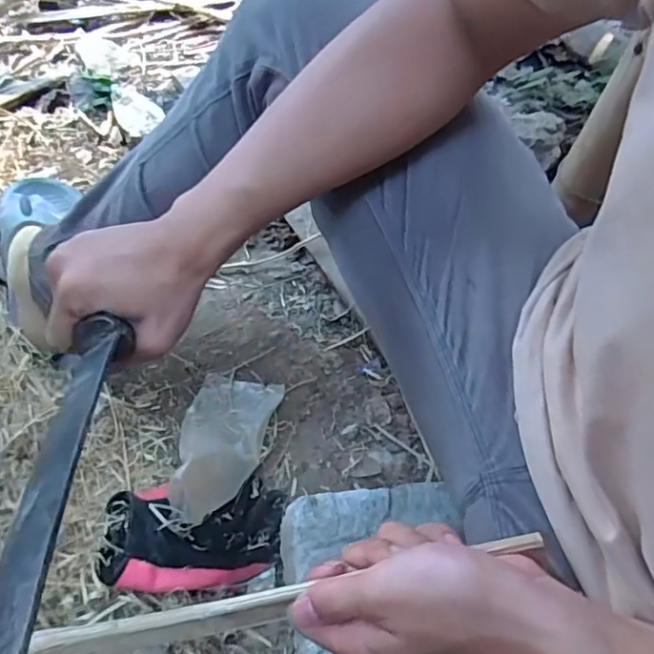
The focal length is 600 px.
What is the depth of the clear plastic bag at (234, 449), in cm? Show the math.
Edge pixels: (245, 381), (193, 524)
Physical span ≈ 15.0 cm
Span in the image = sqrt((245 - 193)^2 + (524 - 381)^2) = 152 px
Depth = focal length * physical span / span in the image = 600 * 15.0 / 152 = 59.2 cm
